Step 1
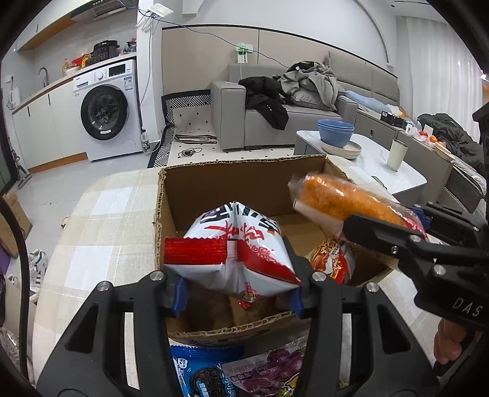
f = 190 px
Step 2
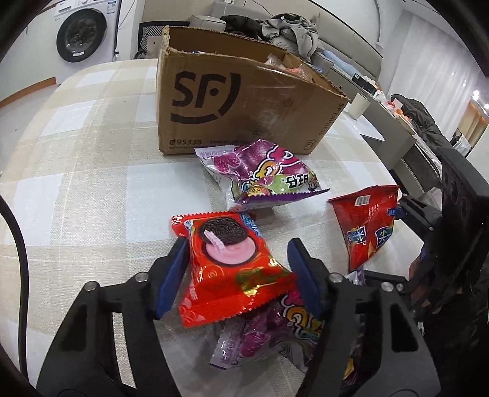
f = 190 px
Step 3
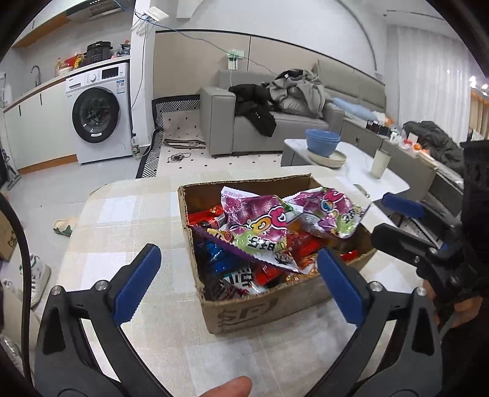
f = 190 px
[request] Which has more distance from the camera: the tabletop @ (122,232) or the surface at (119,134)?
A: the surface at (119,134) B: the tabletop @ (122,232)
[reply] A
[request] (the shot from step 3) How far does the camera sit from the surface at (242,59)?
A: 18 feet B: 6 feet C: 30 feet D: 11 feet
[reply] B
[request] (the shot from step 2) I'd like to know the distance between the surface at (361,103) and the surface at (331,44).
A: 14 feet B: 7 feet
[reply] B
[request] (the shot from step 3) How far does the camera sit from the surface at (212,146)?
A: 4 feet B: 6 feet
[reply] B
